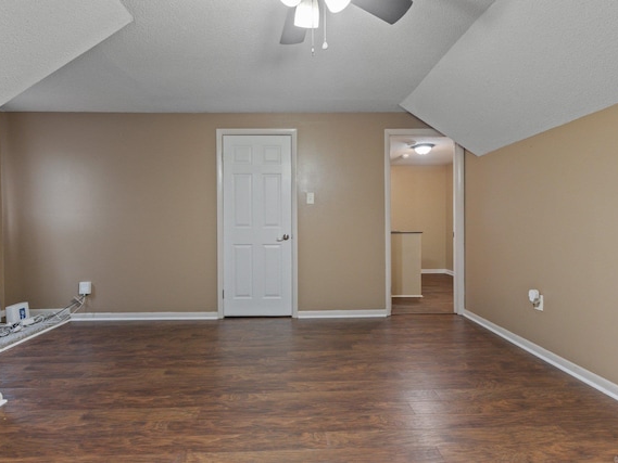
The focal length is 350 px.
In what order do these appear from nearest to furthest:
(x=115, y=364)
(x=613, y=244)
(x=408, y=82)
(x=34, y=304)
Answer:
(x=613, y=244) < (x=115, y=364) < (x=408, y=82) < (x=34, y=304)

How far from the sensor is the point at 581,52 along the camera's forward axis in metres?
1.89

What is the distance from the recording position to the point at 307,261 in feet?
12.6

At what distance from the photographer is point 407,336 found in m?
3.16

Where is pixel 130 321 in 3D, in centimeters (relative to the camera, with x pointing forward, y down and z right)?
(366, 96, -191)

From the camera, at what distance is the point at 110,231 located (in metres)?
3.72

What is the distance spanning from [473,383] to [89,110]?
4286mm

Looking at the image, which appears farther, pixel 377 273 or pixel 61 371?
pixel 377 273

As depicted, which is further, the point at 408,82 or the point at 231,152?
the point at 231,152

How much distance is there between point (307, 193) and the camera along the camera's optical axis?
3831 mm

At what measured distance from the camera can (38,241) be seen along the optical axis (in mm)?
3694

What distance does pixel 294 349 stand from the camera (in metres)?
2.83

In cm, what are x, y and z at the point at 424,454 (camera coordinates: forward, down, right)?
(155, 99, 51)

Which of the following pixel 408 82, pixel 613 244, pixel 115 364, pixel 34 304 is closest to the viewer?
pixel 613 244

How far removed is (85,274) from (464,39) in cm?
411

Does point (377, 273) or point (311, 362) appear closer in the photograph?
point (311, 362)

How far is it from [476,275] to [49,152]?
187 inches

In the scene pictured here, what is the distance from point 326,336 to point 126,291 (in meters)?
2.24

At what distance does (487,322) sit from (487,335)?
0.30m

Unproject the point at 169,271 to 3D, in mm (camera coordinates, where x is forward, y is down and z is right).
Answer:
(3761, 440, -1525)

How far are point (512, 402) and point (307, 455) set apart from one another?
4.04 ft

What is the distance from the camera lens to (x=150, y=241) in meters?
3.75

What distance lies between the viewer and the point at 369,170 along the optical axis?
12.7 feet
